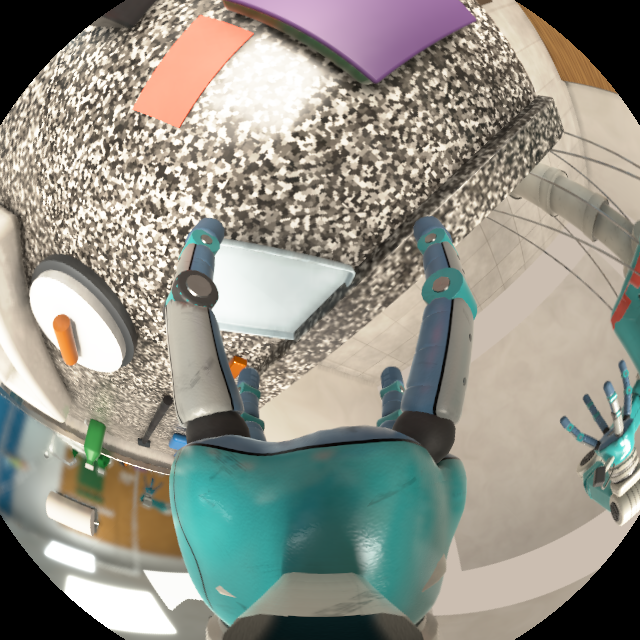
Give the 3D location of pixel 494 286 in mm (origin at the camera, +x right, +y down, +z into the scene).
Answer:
(1463, -281, 1483)

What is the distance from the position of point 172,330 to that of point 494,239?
175.7cm

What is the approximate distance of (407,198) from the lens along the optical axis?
0.164 meters

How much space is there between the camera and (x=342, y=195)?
0.159m

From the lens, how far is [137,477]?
0.513 meters

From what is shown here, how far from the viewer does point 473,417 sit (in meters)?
2.072

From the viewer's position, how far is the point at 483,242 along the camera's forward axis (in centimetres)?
117.5

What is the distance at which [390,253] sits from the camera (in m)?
0.181

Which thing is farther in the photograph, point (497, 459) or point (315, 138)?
point (497, 459)

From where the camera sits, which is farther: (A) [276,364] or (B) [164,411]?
(B) [164,411]

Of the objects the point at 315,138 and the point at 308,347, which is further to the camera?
the point at 308,347

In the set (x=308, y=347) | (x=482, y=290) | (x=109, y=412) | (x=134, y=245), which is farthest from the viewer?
(x=482, y=290)

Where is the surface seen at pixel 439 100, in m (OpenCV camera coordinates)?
(0.095, -0.174, 0.099)

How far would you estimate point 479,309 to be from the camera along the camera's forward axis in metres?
1.660

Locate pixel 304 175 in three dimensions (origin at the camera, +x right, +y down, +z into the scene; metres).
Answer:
(-0.012, -0.107, 0.144)

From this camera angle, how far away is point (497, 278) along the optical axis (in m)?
1.423

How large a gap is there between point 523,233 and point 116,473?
2.715 m

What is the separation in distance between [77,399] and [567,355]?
354.6cm

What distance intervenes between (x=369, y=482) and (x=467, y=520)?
124.47 inches

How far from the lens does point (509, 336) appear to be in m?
2.065

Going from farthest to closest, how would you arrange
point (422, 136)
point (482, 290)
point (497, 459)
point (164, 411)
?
point (497, 459)
point (482, 290)
point (164, 411)
point (422, 136)

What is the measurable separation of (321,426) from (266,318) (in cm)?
136.7

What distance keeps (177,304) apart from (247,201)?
0.132 m
